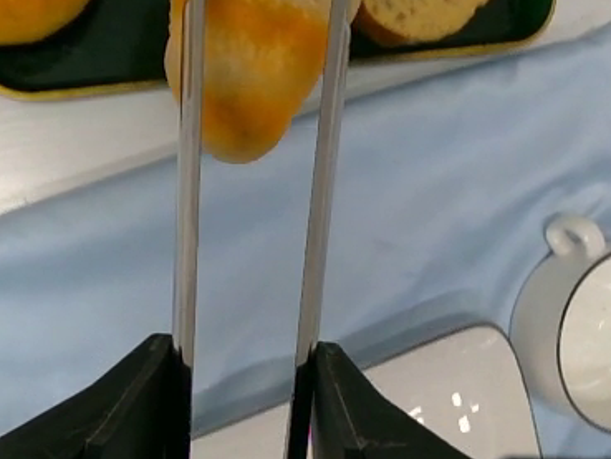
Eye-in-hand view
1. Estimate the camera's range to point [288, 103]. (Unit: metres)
0.196m
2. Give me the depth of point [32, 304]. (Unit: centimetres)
30.3cm
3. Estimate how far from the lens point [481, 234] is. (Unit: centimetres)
38.3cm
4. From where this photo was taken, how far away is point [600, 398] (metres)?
0.394m
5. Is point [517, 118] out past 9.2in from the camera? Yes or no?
yes
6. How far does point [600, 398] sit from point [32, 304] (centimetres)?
32.9cm
